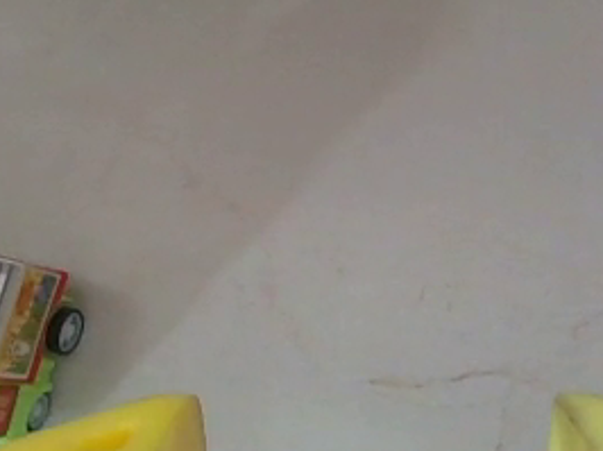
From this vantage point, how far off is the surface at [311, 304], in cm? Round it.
25 cm

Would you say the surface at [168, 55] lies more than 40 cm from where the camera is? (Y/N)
N

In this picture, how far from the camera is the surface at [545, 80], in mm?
244 mm

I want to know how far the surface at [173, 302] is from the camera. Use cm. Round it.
26 cm

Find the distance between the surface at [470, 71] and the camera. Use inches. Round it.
10 in

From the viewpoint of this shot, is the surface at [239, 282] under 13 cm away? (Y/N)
N

